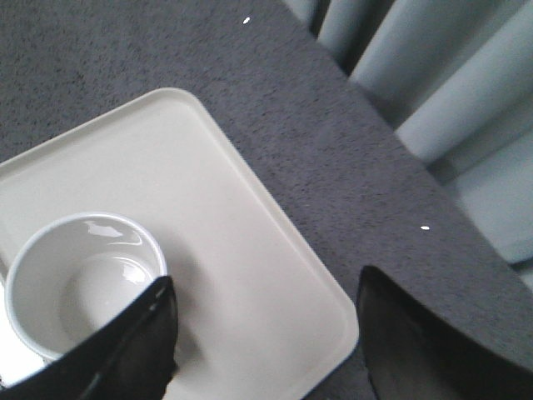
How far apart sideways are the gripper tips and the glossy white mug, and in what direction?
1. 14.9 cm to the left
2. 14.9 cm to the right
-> 1
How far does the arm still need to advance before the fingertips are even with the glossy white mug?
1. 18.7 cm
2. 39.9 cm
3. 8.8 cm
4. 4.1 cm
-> 1
